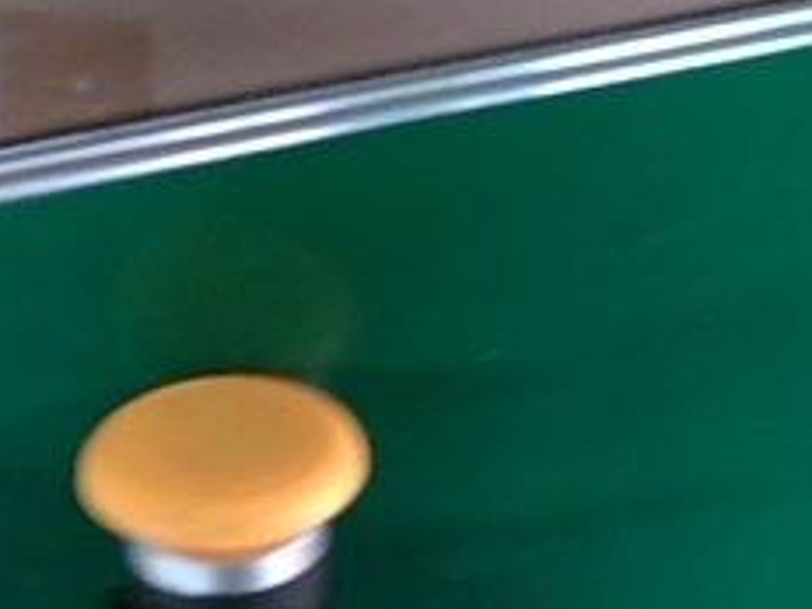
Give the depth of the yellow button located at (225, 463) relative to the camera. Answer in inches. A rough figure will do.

7 inches.

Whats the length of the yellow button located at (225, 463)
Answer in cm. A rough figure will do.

4 centimeters.

